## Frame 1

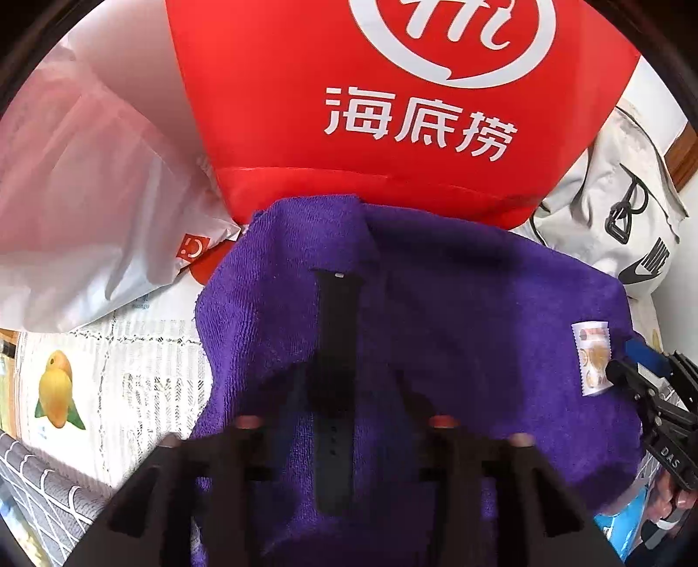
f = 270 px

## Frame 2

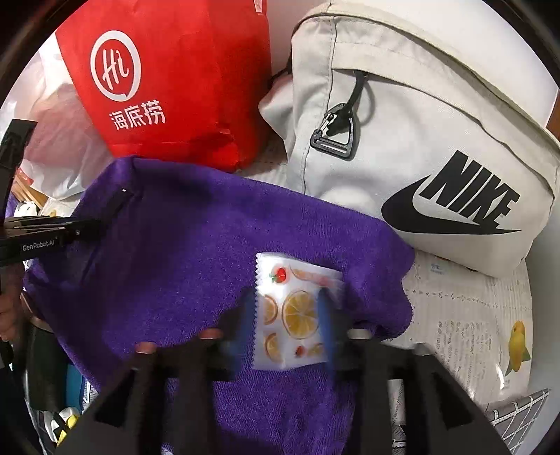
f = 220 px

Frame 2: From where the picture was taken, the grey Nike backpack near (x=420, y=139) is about 0.107 meters away.
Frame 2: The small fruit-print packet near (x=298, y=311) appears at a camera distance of 0.141 meters.
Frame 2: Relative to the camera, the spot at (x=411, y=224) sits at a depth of 0.140 meters.
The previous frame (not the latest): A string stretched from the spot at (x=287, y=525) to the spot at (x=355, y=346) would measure 0.107 meters.
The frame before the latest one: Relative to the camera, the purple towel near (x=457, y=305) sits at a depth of 0.162 meters.
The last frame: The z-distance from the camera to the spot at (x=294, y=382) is 0.122 meters.
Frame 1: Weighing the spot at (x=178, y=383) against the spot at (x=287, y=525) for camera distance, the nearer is the spot at (x=287, y=525).
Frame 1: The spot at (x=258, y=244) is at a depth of 0.128 meters.
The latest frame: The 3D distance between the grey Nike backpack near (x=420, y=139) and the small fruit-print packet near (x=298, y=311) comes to 0.141 meters.
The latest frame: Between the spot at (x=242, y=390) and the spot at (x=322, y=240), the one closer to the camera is the spot at (x=242, y=390).
